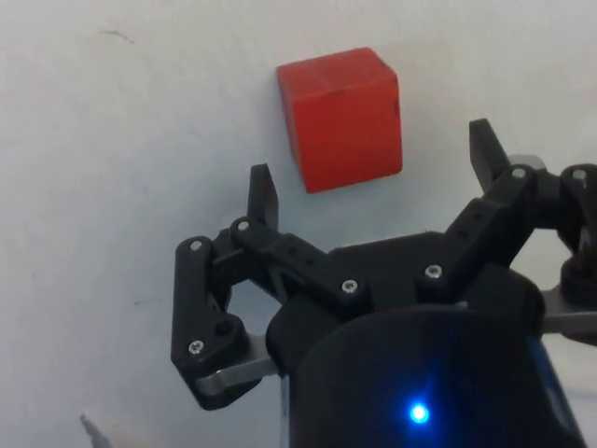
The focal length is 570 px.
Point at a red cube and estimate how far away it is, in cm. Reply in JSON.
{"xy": [340, 102], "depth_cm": 25.2}
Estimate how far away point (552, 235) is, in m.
0.385
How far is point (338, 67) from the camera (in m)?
0.272
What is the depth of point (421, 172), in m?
0.340
